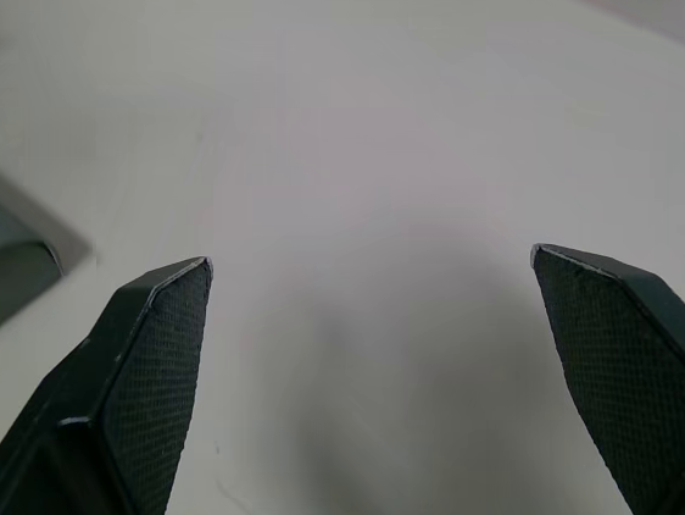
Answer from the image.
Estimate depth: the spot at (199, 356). 91 mm.
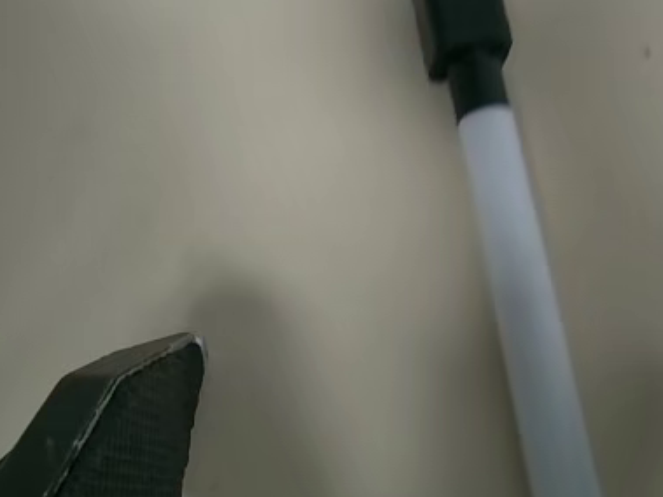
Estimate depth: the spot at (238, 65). 119 mm.
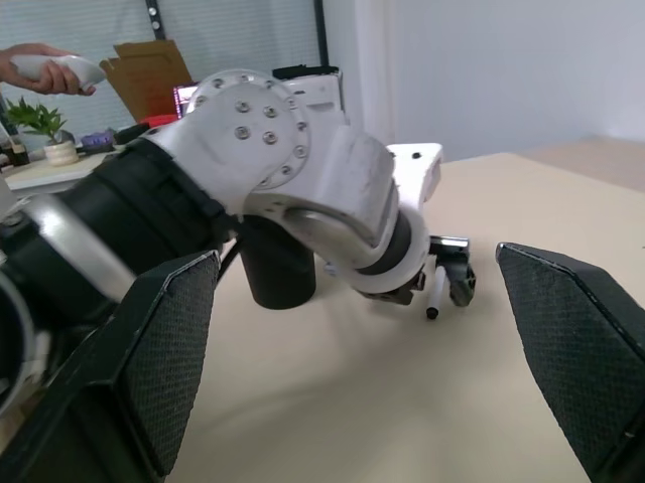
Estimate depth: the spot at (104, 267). 141 mm.
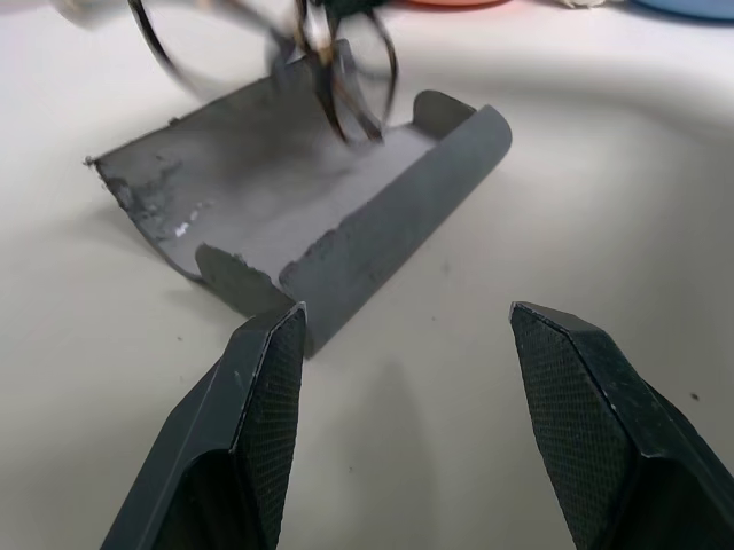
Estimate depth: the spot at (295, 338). 97 mm.
